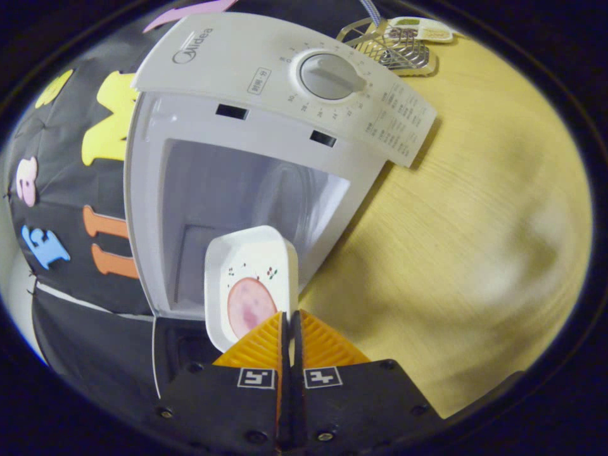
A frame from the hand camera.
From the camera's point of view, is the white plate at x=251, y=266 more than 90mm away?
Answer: Yep
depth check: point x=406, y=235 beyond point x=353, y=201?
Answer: Nope
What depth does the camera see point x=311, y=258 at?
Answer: 250mm
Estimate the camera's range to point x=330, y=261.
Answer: 268mm
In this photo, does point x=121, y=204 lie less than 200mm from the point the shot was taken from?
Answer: Nope
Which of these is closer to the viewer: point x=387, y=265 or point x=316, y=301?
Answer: Point x=387, y=265
